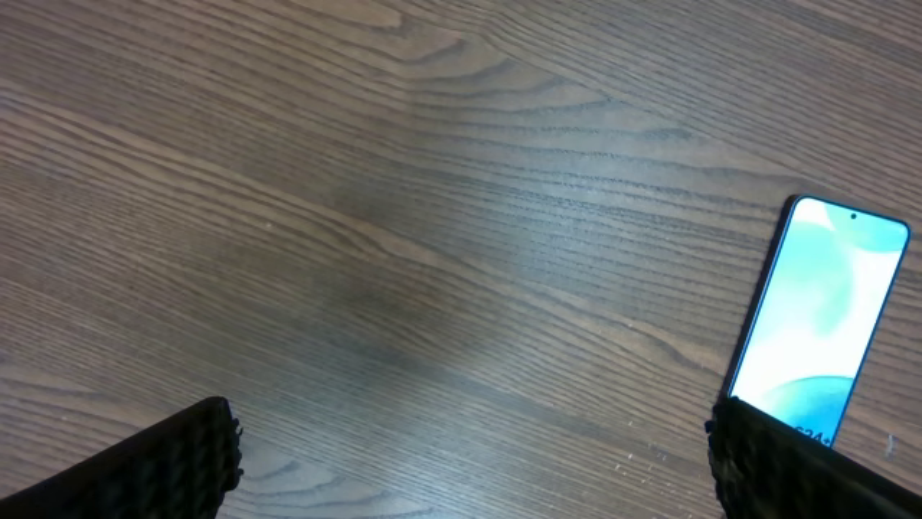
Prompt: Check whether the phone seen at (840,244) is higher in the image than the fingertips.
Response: yes

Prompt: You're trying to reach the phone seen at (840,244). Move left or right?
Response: right

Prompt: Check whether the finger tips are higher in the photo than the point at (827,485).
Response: yes

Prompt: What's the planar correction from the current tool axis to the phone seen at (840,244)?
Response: right: 0.23 meters / down: 0.04 meters

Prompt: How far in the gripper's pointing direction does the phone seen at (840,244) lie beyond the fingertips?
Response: 0.19 meters

